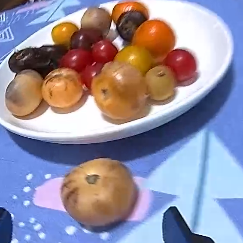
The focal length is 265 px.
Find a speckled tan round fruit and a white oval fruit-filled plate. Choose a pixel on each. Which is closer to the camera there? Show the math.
Speckled tan round fruit: pixel (99, 192), depth ~ 15.2 cm
White oval fruit-filled plate: pixel (211, 82), depth ~ 17.3 cm
Comparison: 15.2 < 17.3
Closer: speckled tan round fruit
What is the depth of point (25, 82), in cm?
23.1
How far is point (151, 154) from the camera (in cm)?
19.6
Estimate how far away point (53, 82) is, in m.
0.226
